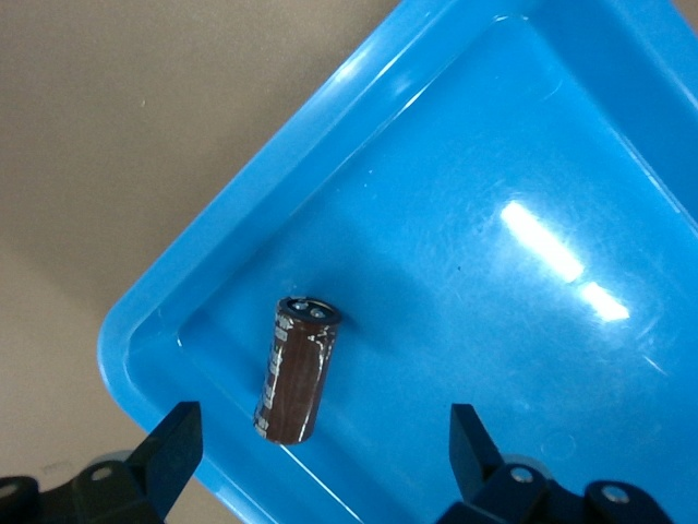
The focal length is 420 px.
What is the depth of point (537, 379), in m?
0.200
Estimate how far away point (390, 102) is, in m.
0.169
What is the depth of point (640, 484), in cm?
20.6
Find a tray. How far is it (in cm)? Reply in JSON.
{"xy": [483, 190], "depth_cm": 18.2}
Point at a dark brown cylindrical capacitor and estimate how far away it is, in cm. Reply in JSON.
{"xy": [307, 326], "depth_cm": 17.4}
